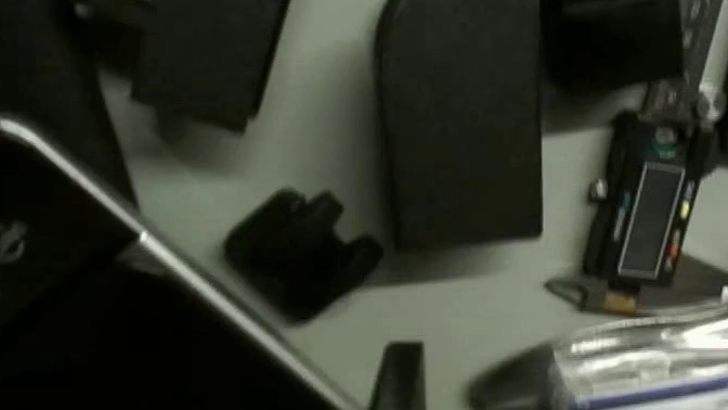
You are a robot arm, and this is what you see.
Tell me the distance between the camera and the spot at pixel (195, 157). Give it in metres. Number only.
0.271

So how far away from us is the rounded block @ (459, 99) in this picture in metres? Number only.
0.231

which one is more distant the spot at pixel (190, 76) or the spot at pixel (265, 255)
spot at pixel (265, 255)

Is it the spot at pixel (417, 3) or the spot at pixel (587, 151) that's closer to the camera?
spot at pixel (417, 3)

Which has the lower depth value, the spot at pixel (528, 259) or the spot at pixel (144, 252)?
spot at pixel (144, 252)

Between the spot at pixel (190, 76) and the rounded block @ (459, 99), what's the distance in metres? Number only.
0.075

